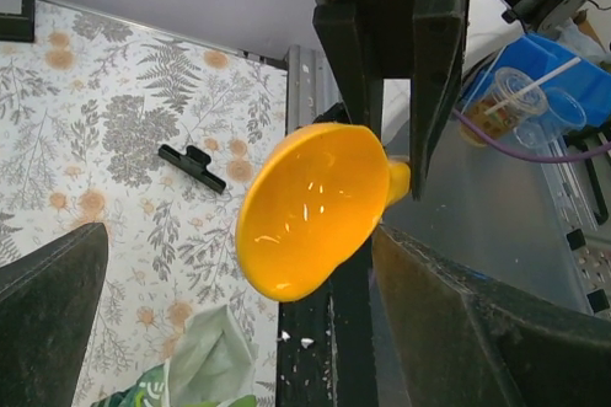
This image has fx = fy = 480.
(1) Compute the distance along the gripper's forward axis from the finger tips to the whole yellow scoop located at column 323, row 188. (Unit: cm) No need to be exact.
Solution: 5cm or so.
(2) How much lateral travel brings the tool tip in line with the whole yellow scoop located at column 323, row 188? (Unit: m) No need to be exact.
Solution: About 0.04m to the right, I think.
